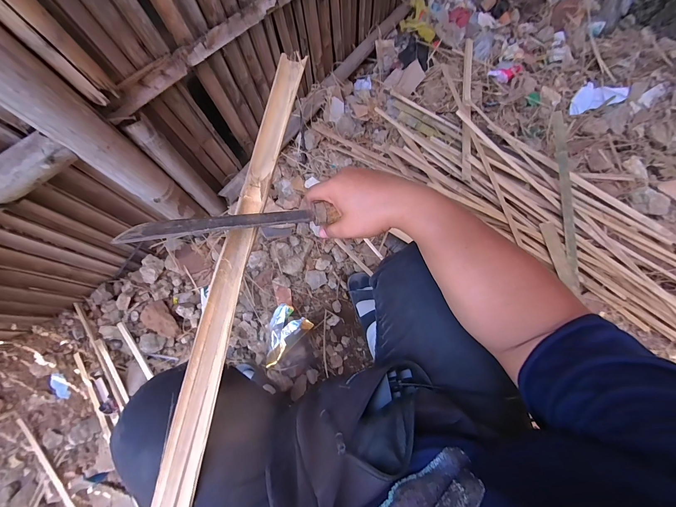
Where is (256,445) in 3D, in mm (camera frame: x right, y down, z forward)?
(-104, 245, 367)

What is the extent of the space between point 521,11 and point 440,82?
16.08 inches

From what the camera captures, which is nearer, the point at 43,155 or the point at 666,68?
the point at 43,155

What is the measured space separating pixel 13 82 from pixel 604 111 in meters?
1.322

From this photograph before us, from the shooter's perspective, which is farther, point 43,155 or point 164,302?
point 164,302

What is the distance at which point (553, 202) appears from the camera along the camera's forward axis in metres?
0.752

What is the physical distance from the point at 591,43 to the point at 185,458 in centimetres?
148.7

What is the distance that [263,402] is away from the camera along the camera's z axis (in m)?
0.416

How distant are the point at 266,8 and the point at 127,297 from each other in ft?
2.370

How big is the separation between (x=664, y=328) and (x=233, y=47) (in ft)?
3.971

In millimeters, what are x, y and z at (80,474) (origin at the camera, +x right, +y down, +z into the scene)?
(-552, 473, 616)

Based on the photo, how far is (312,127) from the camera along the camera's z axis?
2.857ft

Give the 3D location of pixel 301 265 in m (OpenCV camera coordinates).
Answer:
(-0.101, 0.032, 0.788)

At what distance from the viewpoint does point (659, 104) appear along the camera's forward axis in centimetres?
87.8

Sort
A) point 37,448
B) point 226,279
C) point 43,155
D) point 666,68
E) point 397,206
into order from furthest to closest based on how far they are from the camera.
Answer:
point 666,68 > point 37,448 > point 43,155 > point 226,279 > point 397,206

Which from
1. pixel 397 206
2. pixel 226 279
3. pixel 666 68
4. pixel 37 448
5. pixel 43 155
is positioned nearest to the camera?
pixel 397 206

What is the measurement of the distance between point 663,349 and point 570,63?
2.915 ft

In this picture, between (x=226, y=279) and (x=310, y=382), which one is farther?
(x=310, y=382)

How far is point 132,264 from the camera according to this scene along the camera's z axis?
0.747 m

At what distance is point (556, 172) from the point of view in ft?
2.597

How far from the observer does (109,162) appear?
495mm

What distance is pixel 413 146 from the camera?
2.738ft

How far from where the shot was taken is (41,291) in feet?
2.070
